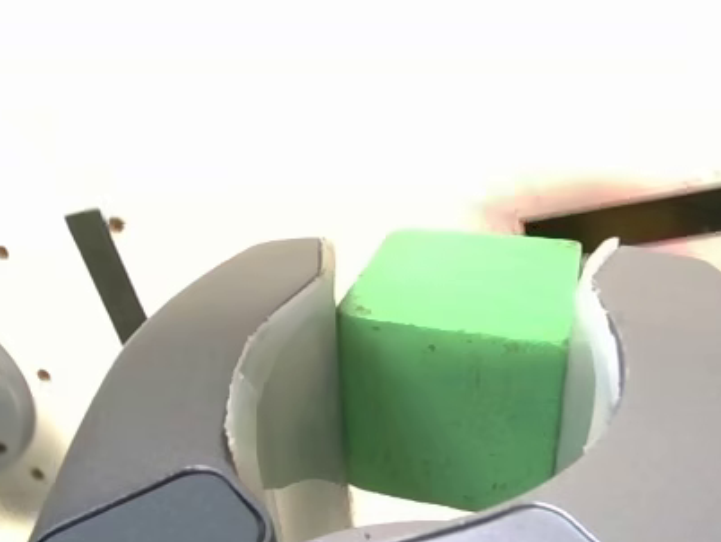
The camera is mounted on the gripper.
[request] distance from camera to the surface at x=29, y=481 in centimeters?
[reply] 38 centimetres
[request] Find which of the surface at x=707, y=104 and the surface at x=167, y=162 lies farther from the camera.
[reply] the surface at x=167, y=162
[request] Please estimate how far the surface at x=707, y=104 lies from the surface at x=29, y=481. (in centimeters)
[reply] 38 centimetres
